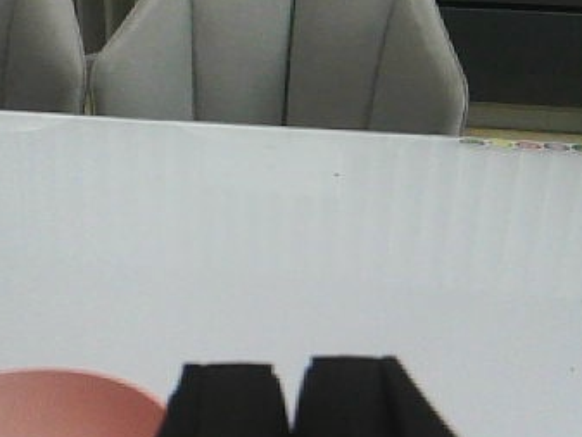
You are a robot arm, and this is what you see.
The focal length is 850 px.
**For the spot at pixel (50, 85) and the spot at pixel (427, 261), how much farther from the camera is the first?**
Something like 18.8 inches.

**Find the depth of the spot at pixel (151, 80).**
Depth: 44.3 inches.

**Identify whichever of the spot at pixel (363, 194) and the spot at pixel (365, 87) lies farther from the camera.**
The spot at pixel (365, 87) is deeper.

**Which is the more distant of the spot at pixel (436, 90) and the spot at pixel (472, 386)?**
That's the spot at pixel (436, 90).

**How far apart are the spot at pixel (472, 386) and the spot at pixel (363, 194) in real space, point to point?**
About 11.2 inches.

